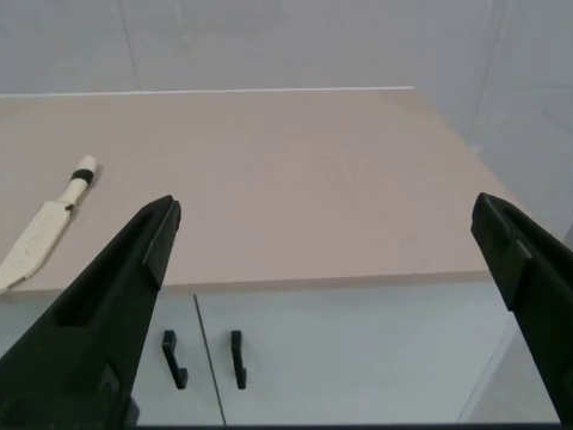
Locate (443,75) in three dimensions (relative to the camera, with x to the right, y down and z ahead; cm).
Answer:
(36.0, -31.9, 88.0)

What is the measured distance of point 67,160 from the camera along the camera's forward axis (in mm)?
600

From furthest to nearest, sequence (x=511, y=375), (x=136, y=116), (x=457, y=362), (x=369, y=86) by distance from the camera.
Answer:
(x=511, y=375) > (x=369, y=86) > (x=136, y=116) > (x=457, y=362)

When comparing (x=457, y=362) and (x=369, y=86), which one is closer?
(x=457, y=362)

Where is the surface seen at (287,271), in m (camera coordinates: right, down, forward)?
(0.001, 0.062, 0.426)

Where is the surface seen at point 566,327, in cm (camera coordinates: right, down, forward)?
(5.9, 2.4, 8.0)

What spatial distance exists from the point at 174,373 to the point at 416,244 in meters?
0.339

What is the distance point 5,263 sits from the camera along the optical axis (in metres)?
0.429

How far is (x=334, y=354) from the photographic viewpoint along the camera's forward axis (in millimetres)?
525

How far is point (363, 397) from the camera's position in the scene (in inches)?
24.38

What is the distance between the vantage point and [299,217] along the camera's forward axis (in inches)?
19.54

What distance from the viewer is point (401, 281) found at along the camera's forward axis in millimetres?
428

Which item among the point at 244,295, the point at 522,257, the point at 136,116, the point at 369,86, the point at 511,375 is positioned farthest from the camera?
the point at 511,375

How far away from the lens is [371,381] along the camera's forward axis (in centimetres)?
58.3

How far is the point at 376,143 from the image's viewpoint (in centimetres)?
63.6

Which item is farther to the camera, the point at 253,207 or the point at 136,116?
the point at 136,116

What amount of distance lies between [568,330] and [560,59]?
3.441 feet

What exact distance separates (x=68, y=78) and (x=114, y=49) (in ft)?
0.401

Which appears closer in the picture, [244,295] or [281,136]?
[244,295]

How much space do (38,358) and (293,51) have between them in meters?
0.852

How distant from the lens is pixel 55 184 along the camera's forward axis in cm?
55.4

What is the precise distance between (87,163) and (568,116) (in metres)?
1.094

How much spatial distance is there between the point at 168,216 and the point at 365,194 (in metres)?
0.442
